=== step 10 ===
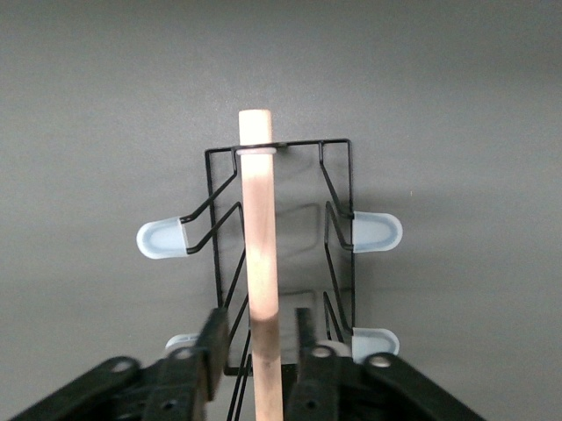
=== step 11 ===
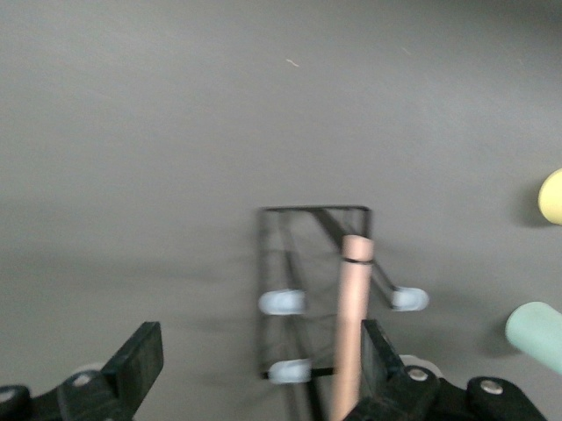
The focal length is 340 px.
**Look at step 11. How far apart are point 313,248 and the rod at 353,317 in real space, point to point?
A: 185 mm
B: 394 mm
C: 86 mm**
A

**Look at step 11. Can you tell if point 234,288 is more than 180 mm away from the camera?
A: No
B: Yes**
B

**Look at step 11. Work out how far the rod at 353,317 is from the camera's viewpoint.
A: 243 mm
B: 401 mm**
A

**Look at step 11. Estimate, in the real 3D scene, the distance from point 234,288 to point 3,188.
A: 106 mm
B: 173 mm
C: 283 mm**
C

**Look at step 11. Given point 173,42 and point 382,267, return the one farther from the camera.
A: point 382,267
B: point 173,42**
A

